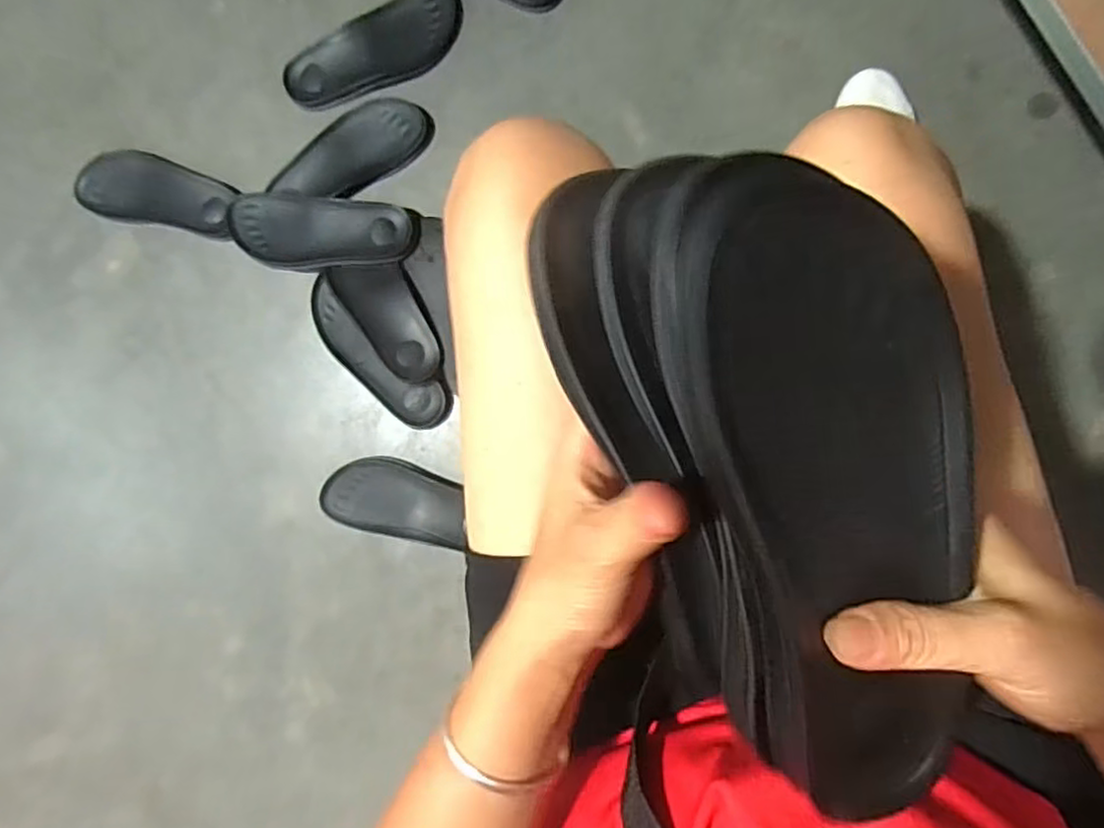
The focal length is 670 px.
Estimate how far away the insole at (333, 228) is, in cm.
82.4
